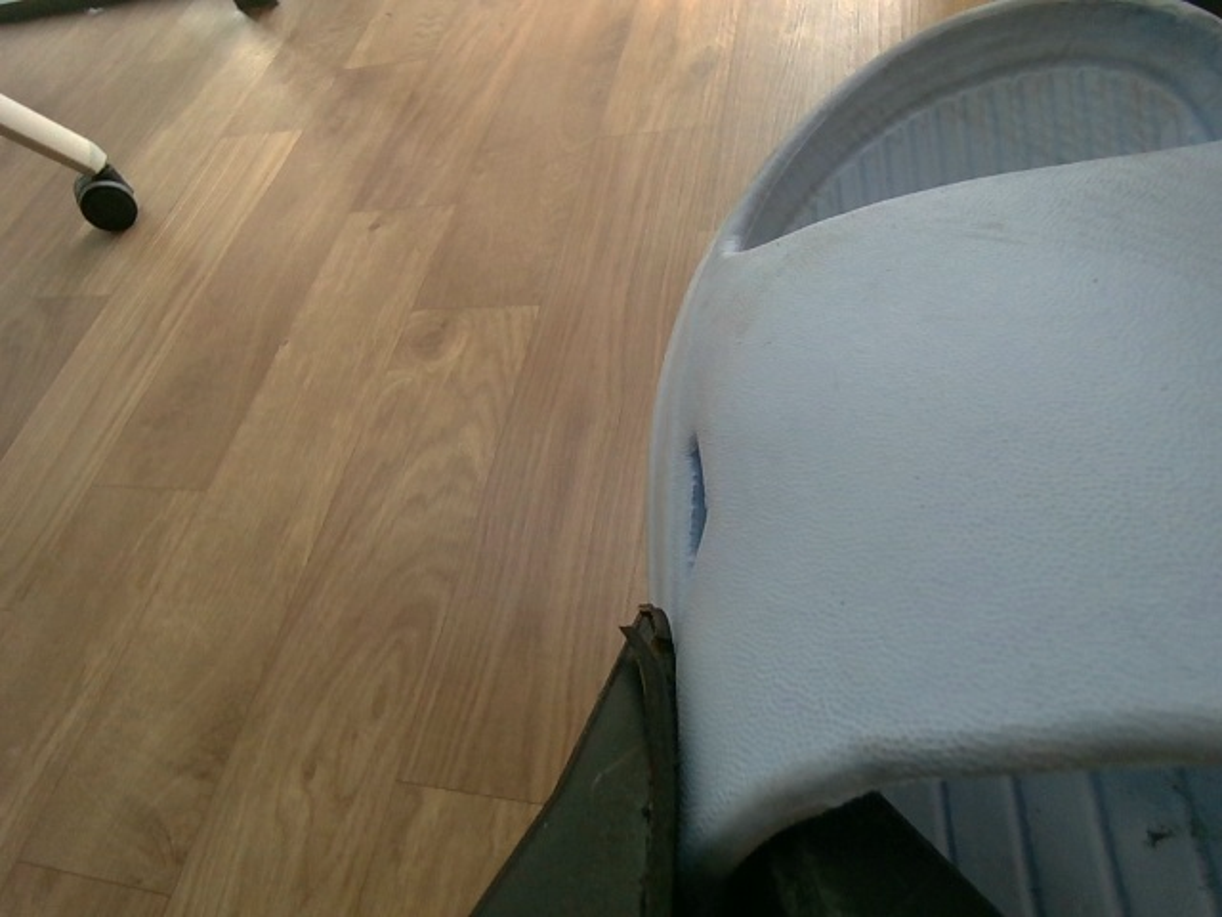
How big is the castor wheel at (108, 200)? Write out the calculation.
Actual span ≈ 5.8 cm
Edge pixels: (81, 211), (132, 192)
Apparent span = √((132 - 81)² + (211 - 192)²) = 54 px
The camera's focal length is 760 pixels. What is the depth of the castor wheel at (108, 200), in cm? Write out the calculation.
Distance from the camera = focal length · actual span / apparent span = 760 · 5.8 / 54 = 81.6 cm
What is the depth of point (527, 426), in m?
0.533
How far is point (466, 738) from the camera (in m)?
0.425
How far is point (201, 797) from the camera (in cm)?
45.5
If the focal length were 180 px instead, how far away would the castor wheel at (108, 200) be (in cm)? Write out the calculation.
Distance from the camera = focal length · actual span / apparent span = 180 · 5.8 / 54 = 19.3 cm
